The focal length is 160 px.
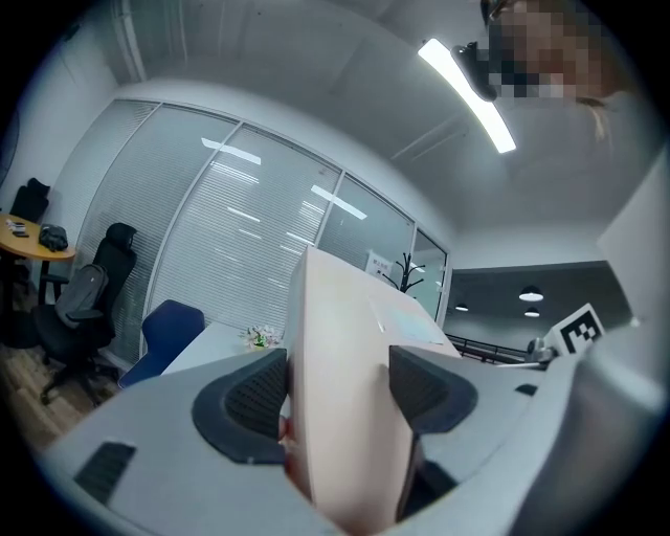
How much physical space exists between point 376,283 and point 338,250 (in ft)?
3.949

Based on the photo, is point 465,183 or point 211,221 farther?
point 465,183

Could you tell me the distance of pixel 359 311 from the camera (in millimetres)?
124

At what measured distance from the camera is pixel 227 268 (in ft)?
3.187

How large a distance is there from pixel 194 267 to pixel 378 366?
4.172ft

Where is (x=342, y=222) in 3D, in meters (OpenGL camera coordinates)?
(0.052, 0.411, -1.392)

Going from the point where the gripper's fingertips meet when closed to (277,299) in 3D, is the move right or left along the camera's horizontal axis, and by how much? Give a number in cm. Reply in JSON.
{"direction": "left", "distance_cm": 45.0}

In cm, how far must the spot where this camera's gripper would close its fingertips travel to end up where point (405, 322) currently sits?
6.7

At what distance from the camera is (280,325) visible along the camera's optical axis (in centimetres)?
111.3

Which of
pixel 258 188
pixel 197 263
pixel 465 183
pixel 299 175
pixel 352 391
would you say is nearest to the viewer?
pixel 352 391

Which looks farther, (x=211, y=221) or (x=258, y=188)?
(x=258, y=188)

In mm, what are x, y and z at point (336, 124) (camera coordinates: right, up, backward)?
(-6, 1647, -1427)

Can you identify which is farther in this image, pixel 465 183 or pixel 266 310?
pixel 465 183

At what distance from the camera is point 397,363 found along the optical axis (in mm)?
83

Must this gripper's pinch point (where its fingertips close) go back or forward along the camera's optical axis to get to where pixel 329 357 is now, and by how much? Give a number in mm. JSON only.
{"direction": "back", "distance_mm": 22}

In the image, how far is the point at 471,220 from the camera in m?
2.071

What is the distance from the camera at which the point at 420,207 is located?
6.232ft

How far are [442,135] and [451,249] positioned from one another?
168.1 centimetres

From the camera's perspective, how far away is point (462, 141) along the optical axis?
1.469 metres

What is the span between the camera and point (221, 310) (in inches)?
36.73

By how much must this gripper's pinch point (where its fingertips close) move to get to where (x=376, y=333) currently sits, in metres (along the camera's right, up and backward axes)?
(0.023, 0.002, -0.006)

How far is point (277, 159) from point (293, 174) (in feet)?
0.646

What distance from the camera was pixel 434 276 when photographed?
2.040 metres

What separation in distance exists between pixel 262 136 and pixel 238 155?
303mm

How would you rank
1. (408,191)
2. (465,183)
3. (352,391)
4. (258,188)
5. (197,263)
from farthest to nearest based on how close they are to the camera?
(465,183) → (408,191) → (258,188) → (197,263) → (352,391)

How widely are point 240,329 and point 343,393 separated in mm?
1185

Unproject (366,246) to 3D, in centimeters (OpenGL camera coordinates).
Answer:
(28.7, 20.4, -148.9)
